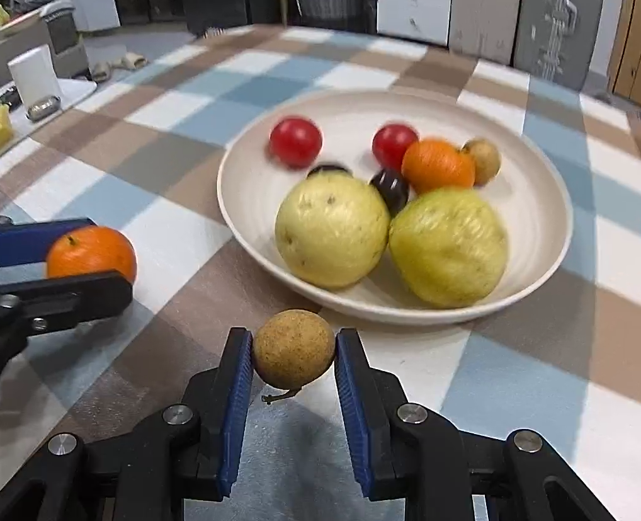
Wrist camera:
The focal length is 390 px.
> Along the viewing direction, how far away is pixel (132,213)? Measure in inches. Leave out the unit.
9.4
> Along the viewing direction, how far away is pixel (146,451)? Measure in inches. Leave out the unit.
2.5
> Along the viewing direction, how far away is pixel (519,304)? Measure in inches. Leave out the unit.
7.3
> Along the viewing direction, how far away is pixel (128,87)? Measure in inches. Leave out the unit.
15.6
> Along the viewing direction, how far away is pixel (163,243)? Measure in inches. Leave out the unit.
8.6
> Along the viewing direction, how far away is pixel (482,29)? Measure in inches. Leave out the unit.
56.3
